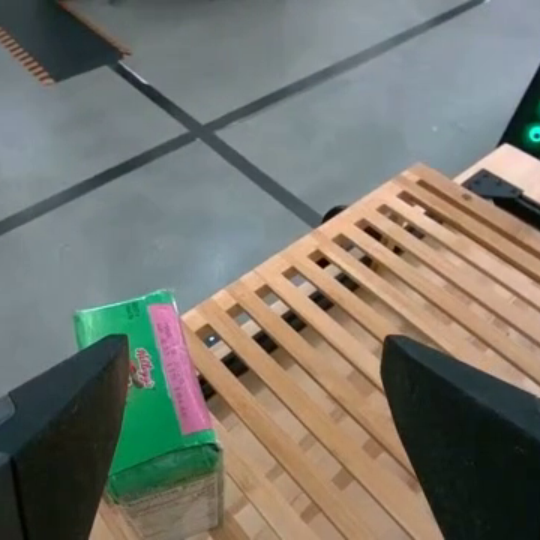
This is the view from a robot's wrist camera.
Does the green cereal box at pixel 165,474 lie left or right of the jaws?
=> Left.
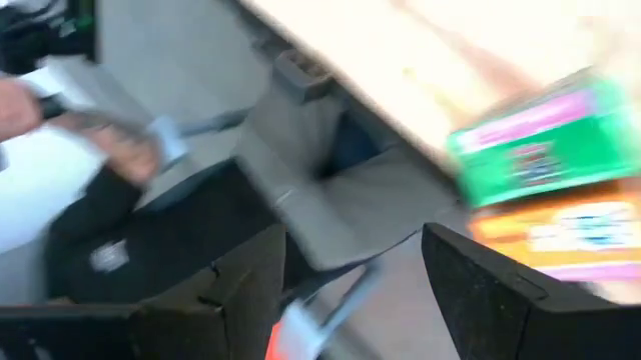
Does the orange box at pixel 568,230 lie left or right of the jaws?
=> Right.
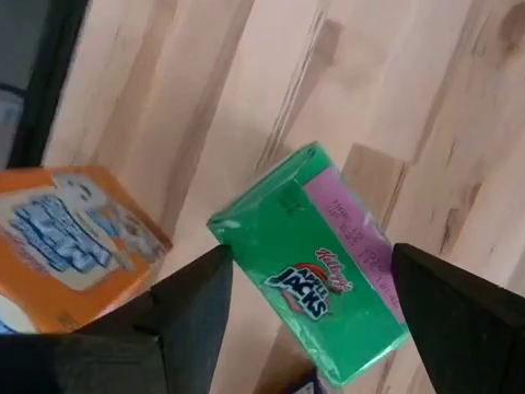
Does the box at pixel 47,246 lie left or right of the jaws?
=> Left.
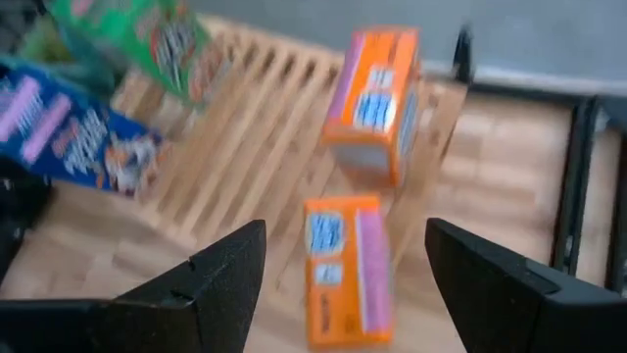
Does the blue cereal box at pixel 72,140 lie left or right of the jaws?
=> Left.
